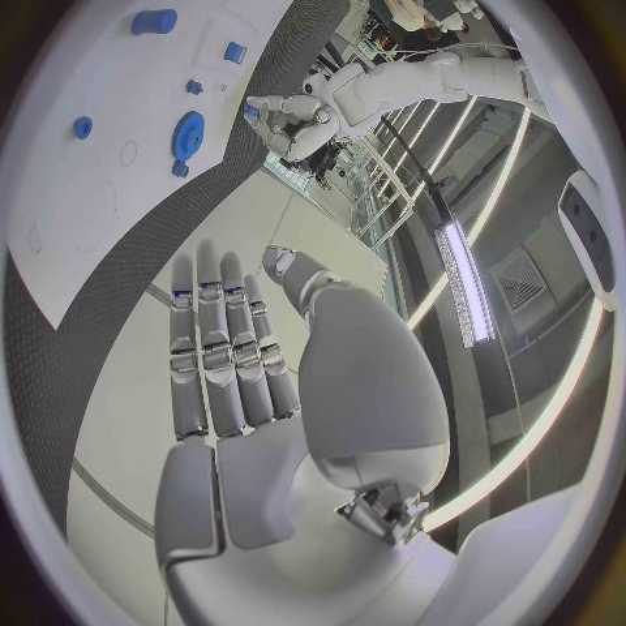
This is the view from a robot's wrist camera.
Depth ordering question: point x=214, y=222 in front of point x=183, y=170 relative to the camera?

No

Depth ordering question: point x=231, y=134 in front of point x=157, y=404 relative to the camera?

Yes

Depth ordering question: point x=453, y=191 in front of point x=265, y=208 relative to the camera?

No

